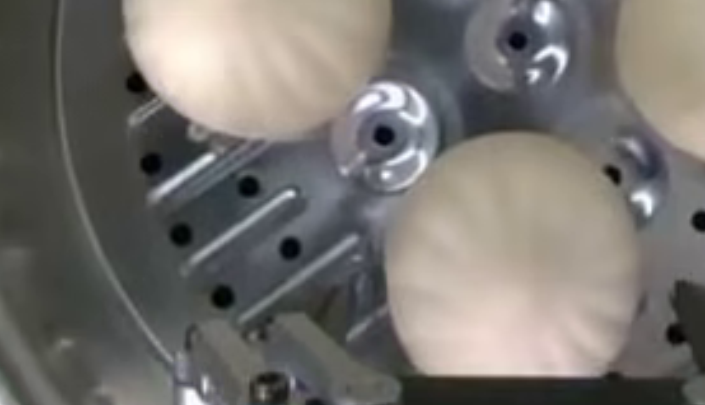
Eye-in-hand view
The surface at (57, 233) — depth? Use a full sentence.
The surface at (57, 233) is at a depth of 26 cm.

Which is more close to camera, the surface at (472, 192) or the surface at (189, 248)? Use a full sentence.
Of the surface at (472, 192) and the surface at (189, 248), the shallower in depth is the surface at (472, 192).

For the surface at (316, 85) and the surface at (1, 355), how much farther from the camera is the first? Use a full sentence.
Behind the surface at (1, 355), at a greater camera distance, sits the surface at (316, 85), by 4 cm.

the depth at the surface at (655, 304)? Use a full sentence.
The camera's distance to the surface at (655, 304) comes out to 26 cm.

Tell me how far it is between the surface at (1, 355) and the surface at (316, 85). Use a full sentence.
Taking depth into account, the surface at (1, 355) and the surface at (316, 85) are 10 cm apart.

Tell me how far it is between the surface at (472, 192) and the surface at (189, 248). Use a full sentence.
Between the surface at (472, 192) and the surface at (189, 248), the distance is 9 cm.

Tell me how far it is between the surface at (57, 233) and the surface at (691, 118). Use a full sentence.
The estimated distance from the surface at (691, 118) to the surface at (57, 233) is 19 cm.

